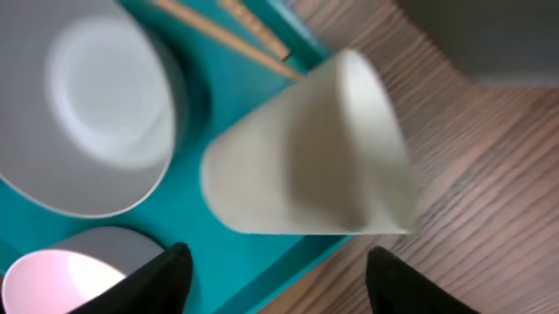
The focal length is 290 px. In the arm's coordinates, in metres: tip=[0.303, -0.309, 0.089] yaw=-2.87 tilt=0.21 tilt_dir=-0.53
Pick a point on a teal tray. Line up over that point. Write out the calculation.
Teal tray: at (249, 265)
Where the gripper would land: (284, 231)
Error right in the picture ≈ -0.036 m
Error up in the picture ≈ -0.080 m
Picture right, in the arm's axes = (cos(yaw), sin(yaw)) = (cos(-2.87), sin(-2.87)) = (-0.963, -0.268)
Picture up, in the arm's axes = (-sin(yaw), cos(yaw)) = (0.268, -0.963)
Move = error right × picture right + error up × picture up = -0.036 × (-0.963, -0.268) + (-0.080) × (0.268, -0.963) = (0.013, 0.087) m
Target = tip + move = (0.303, -0.309) + (0.013, 0.087) = (0.316, -0.222) m
Length of the move = √(0.013² + 0.087²) = 0.088 m
Lined up already (within 0.02 m)? 0.088 ≥ 0.02, so no
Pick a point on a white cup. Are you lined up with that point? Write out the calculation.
White cup: at (63, 275)
Where the gripper would land: (284, 231)
Error right in the picture ≈ -0.172 m
Error up in the picture ≈ -0.087 m
Picture right, in the arm's axes = (cos(yaw), sin(yaw)) = (cos(-2.87), sin(-2.87)) = (-0.963, -0.268)
Picture up, in the arm's axes = (-sin(yaw), cos(yaw)) = (0.268, -0.963)
Move = error right × picture right + error up × picture up = -0.172 × (-0.963, -0.268) + (-0.087) × (0.268, -0.963) = (0.142, 0.130) m
Target = tip + move = (0.303, -0.309) + (0.142, 0.130) = (0.445, -0.179) m
Length of the move = √(0.142² + 0.130²) = 0.193 m
Lined up (within 0.02 m)? 0.193 ≥ 0.02, so no
